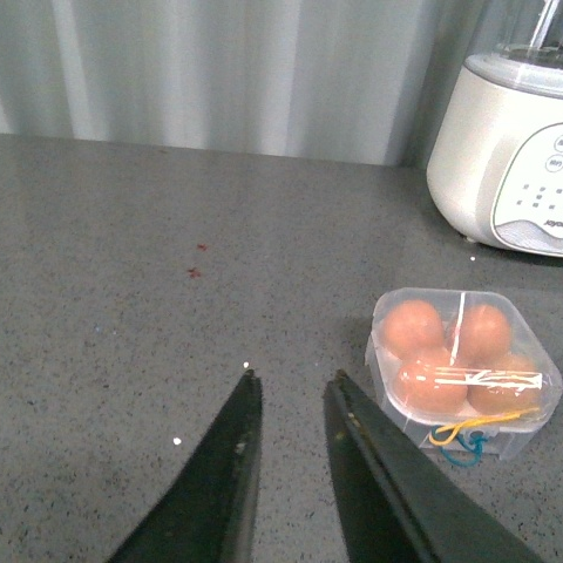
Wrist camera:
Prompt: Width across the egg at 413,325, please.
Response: 0.041 metres

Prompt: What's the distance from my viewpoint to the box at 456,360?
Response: 0.280 metres

